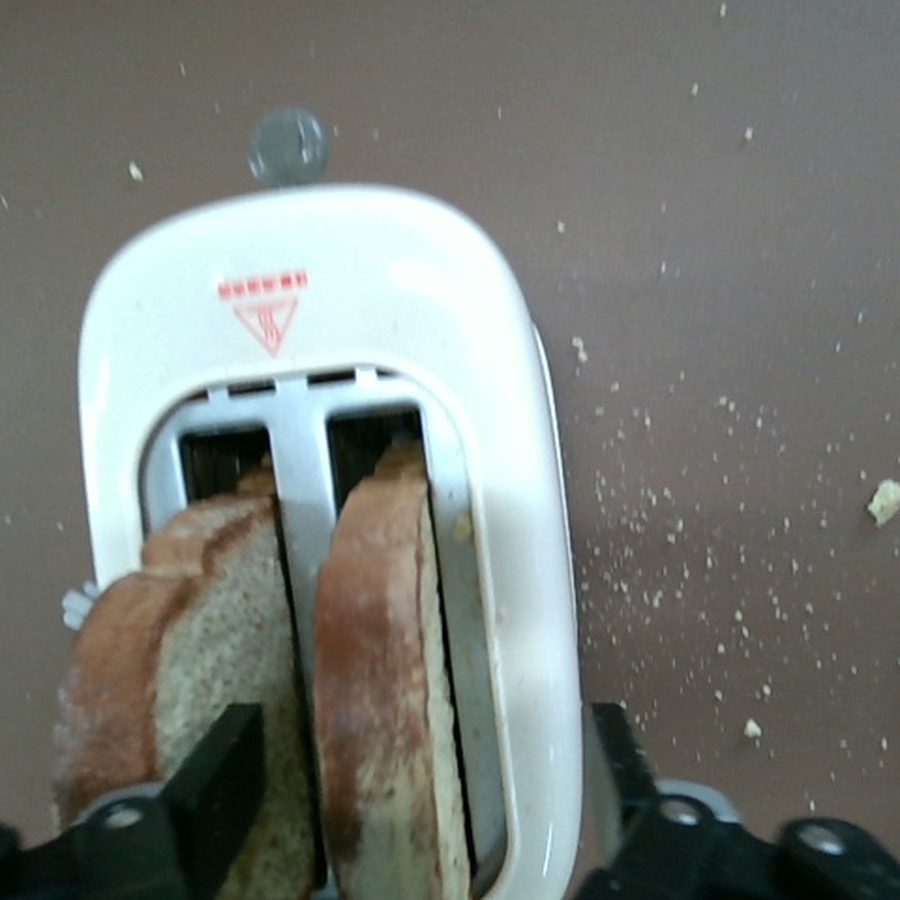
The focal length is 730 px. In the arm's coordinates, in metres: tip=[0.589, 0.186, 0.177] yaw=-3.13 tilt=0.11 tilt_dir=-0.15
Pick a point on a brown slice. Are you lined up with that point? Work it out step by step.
Brown slice: at (392, 674)
Spot straight below the gripper: (425, 732)
Error right in the picture ≈ 0.002 m
Error up in the picture ≈ 0.029 m
Picture right, in the arm's axes = (cos(yaw), sin(yaw)) = (cos(-3.13), sin(-3.13)) = (-1.000, -0.012)
Picture up, in the arm's axes = (-sin(yaw), cos(yaw)) = (0.012, -1.000)
Move = error right · picture right + error up · picture up = 0.002 · (-1.000, -0.012) + 0.029 · (0.012, -1.000) = (-0.002, -0.029) m
New position = tip + move = (0.589, 0.186) + (-0.002, -0.029) = (0.587, 0.157) m
Distance to move = √((-0.002)² + (-0.029)²) = 0.029 m
Lined up (within 0.02 m)? 0.029 ≥ 0.02, so no
